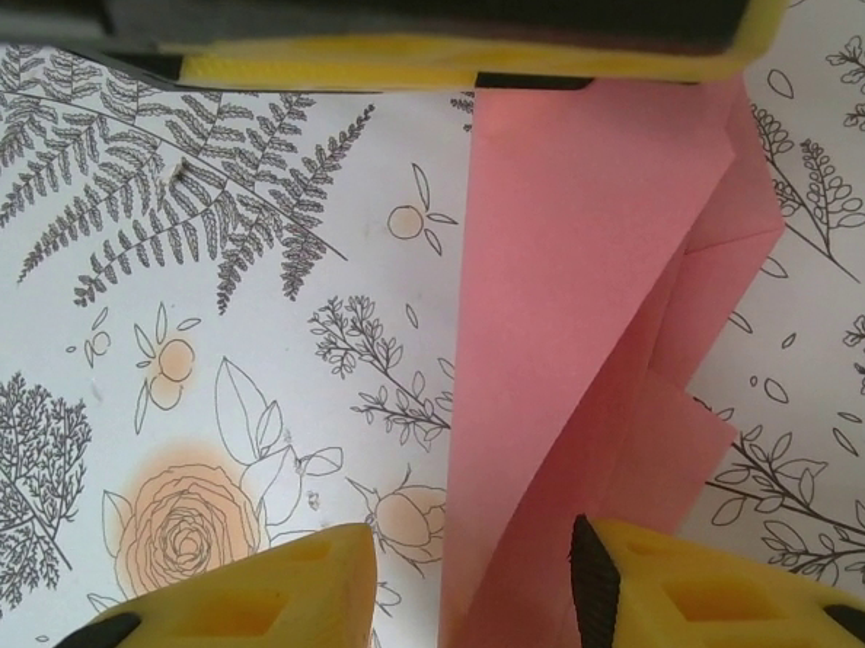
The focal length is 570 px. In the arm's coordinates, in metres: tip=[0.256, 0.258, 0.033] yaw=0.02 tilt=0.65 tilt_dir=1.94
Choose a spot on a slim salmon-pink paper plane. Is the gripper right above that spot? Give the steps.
Slim salmon-pink paper plane: pixel (551, 428)
Spot straight below the gripper: (486, 539)
Offset right in the picture ≈ 0.012 m
Offset up in the picture ≈ 0.020 m
Picture right, in the arm's axes = (cos(yaw), sin(yaw)) = (cos(0.02), sin(0.02)) = (1.000, 0.020)
Picture up, in the arm's axes = (-sin(yaw), cos(yaw)) = (-0.020, 1.000)
Move = offset right × picture right + offset up × picture up = 0.012 × (1.000, 0.020) + 0.020 × (-0.020, 1.000) = (0.012, 0.020) m
Goal = tip + move = (0.256, 0.258) + (0.012, 0.020) = (0.268, 0.278) m
Distance to move = √(0.012² + 0.020²) = 0.023 m
Lined up (within 0.02 m)? 0.023 ≥ 0.02, so no
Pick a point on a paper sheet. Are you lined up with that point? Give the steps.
Paper sheet: pixel (206, 431)
Spot straight below the gripper: (486, 539)
Offset right in the picture ≈ -0.073 m
Offset up in the picture ≈ 0.019 m
Picture right, in the arm's axes = (cos(yaw), sin(yaw)) = (cos(0.02), sin(0.02)) = (1.000, 0.020)
Picture up, in the arm's axes = (-sin(yaw), cos(yaw)) = (-0.020, 1.000)
Move = offset right × picture right + offset up × picture up = -0.073 × (1.000, 0.020) + 0.019 × (-0.020, 1.000) = (-0.073, 0.018) m
Goal = tip + move = (0.256, 0.258) + (-0.073, 0.018) = (0.183, 0.276) m
Distance to move = √((-0.073)² + 0.018²) = 0.075 m
Lined up (within 0.02 m)? 0.075 ≥ 0.02, so no
